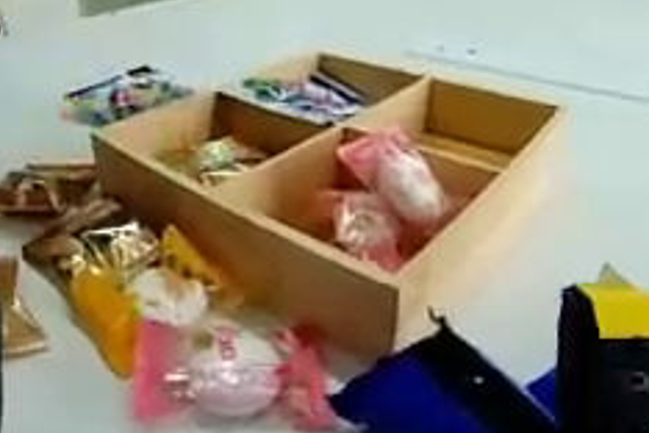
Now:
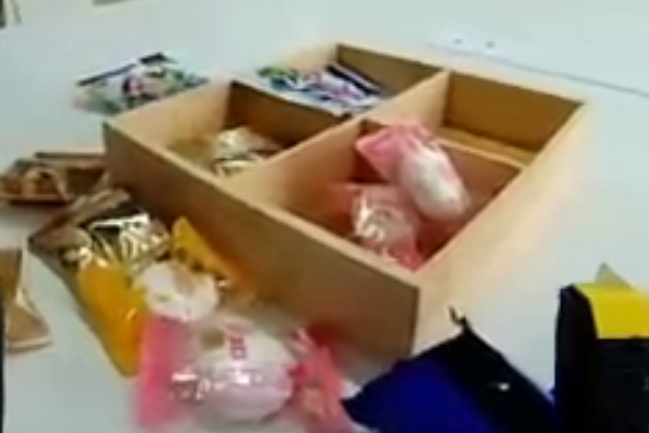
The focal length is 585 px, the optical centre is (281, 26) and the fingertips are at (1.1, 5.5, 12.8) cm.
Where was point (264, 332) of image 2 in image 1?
[251, 334]
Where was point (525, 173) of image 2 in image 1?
[502, 177]
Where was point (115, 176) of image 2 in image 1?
[104, 186]
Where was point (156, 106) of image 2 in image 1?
[143, 117]
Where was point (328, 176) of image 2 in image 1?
[312, 183]
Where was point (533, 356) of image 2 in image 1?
[508, 352]
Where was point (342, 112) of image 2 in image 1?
[324, 121]
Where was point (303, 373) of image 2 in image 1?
[290, 372]
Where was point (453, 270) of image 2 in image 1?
[431, 271]
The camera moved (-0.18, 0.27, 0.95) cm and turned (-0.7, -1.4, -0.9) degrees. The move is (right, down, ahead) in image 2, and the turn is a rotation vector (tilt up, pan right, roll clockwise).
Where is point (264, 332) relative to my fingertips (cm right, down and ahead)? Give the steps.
In image 1: (251, 334)
Lens distortion: too large to triangulate
Depth ≈ 19.5 cm
Right of the camera ≈ -0.6 cm
Down from the camera ≈ 11.3 cm
From the fingertips = (right, down, depth) - fingertips = (-0.6, 11.3, 19.5) - (1.1, 5.5, 12.8) = (-1.7, 5.8, 6.7) cm
Between the fingers? no
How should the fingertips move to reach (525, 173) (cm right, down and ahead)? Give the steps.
In image 1: (502, 177)
Lens distortion: too large to triangulate
Depth ≈ 24.2 cm
Right of the camera ≈ 11.0 cm
Down from the camera ≈ 6.6 cm
From the fingertips = (right, down, depth) - fingertips = (11.0, 6.6, 24.2) - (1.1, 5.5, 12.8) = (9.9, 1.1, 11.4) cm
Between the fingers? no
